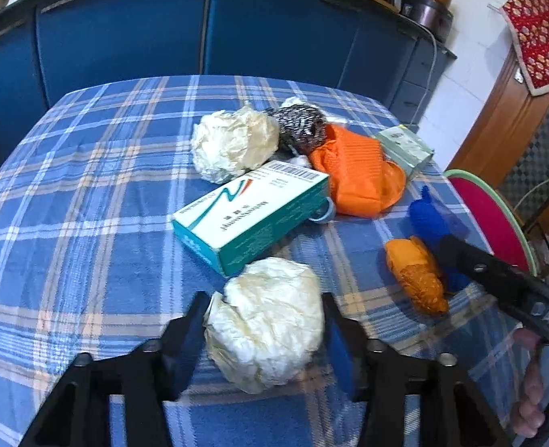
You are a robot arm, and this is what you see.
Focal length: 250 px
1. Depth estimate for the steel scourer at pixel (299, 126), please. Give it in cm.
Its depth is about 18.3 centimeters.
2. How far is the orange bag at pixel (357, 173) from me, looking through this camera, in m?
0.170 meters.
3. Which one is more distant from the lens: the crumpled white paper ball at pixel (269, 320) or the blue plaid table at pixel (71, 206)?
the blue plaid table
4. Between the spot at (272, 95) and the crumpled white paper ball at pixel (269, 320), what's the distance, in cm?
~29.8 centimeters
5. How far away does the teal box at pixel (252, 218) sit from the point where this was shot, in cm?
It's 12.0 centimeters away.
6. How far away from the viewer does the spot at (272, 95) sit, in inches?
Somewhere near 12.0 inches.
